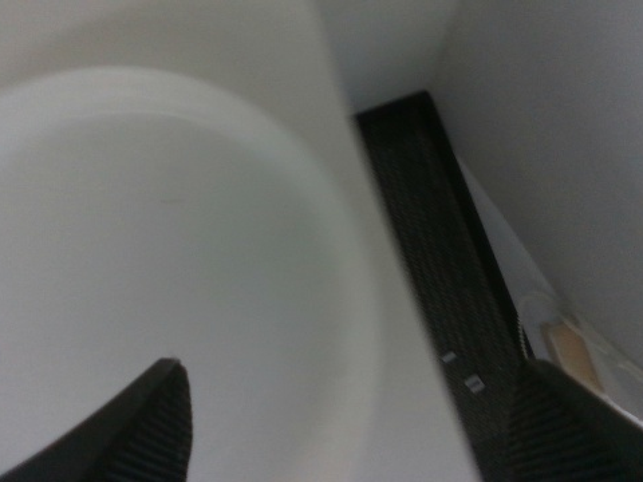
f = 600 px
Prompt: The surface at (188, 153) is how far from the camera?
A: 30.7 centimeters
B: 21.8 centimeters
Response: B

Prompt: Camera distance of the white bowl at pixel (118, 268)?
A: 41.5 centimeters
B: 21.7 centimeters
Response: B

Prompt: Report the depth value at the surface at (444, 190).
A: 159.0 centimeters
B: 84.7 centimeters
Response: B

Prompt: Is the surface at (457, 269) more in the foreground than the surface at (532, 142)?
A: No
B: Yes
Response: A

